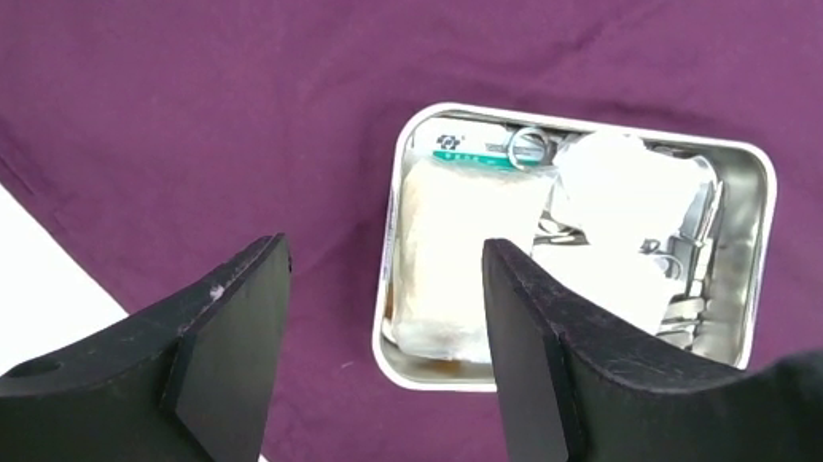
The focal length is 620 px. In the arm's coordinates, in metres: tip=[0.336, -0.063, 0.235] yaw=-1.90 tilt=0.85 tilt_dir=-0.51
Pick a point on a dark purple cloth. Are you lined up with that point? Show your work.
Dark purple cloth: at (183, 5)
Going straight down, the gripper lands at: (323, 189)
Error right in the picture ≈ -0.075 m
Error up in the picture ≈ 0.103 m
Picture right, in the arm's axes = (cos(yaw), sin(yaw)) = (cos(-1.90), sin(-1.90)) = (-0.323, -0.946)
Picture up, in the arm's axes = (-sin(yaw), cos(yaw)) = (0.946, -0.323)
Move = error right × picture right + error up × picture up = -0.075 × (-0.323, -0.946) + 0.103 × (0.946, -0.323) = (0.122, 0.038) m
New position = tip + move = (0.336, -0.063) + (0.122, 0.038) = (0.458, -0.025) m
Distance to move = √(0.122² + 0.038²) = 0.128 m
Lined up (within 0.02 m)? 0.128 ≥ 0.02, so no
